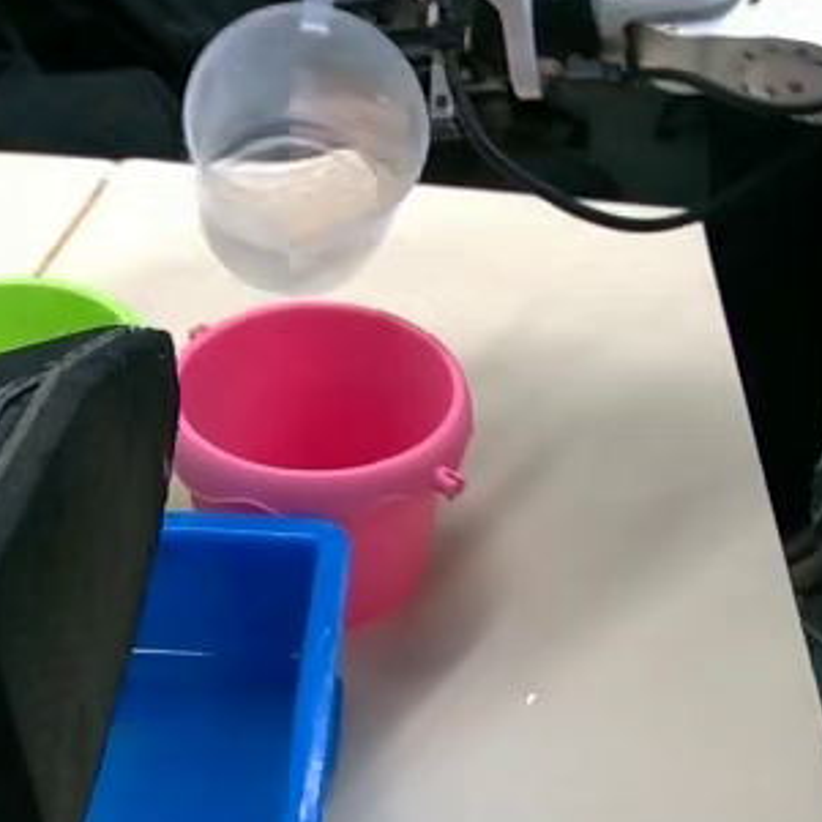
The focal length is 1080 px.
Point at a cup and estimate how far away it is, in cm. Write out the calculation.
Location: (307, 135)
Edges: (226, 29), (373, 249)
Apparent span = sqrt((373 - 226)**2 + (249 - 29)**2) = 265 px
Real span ~ 9.8 cm
Distance = focal length * real span / apparent span = 1080 * 9.8 / 265 = 39.9 cm
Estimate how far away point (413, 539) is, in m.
0.384
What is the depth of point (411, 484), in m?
0.360
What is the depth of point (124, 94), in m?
0.826
